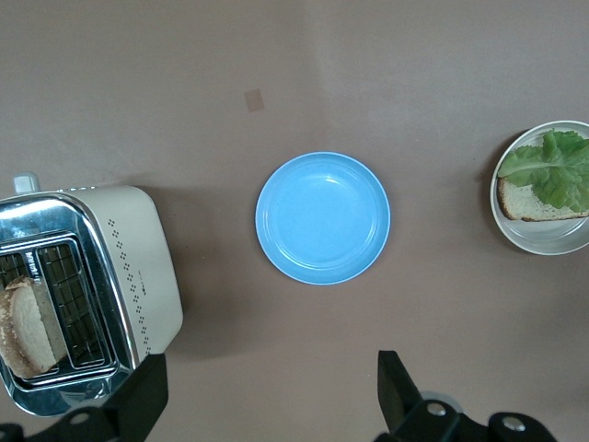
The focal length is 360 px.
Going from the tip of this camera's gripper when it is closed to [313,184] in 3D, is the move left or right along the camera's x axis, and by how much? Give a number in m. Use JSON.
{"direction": "right", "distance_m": 0.034}

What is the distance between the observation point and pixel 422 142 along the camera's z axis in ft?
1.752

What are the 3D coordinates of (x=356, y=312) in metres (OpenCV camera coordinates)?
(0.095, 0.141, 0.574)

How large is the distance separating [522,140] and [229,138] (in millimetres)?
433

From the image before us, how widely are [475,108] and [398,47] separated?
0.479ft

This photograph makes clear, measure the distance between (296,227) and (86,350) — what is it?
0.309 m

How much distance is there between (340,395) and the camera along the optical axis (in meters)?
0.596

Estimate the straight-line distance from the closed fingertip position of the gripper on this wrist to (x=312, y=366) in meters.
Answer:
0.458

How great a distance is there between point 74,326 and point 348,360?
0.400 metres

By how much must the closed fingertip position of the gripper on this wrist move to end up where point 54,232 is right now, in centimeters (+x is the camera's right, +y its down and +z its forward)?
(-24.0, -5.4, 20.1)

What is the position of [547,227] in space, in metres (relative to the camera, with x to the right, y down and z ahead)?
(0.385, 0.005, 0.545)

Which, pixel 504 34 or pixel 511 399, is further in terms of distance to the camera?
pixel 511 399

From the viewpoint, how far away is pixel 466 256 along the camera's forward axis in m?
0.561

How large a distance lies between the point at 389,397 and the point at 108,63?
0.576 metres

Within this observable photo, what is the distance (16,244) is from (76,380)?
0.530 feet

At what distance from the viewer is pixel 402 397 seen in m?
0.114

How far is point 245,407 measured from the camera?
59.9 cm

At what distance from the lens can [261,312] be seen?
1.880 feet

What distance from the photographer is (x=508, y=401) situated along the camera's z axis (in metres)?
0.599

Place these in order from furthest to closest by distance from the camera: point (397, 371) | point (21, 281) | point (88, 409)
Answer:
point (21, 281) > point (397, 371) > point (88, 409)

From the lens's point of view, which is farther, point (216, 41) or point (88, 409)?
point (216, 41)

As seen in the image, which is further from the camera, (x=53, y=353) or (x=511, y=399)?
(x=511, y=399)

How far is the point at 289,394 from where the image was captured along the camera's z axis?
0.596 meters

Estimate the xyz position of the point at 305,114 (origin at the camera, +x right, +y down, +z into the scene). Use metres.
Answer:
(0.011, -0.163, 0.527)

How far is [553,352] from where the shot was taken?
1.922ft

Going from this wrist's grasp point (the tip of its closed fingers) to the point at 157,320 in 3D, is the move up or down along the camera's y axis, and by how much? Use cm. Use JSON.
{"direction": "down", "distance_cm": 6.2}

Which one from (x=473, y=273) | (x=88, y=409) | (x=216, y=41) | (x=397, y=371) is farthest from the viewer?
(x=473, y=273)
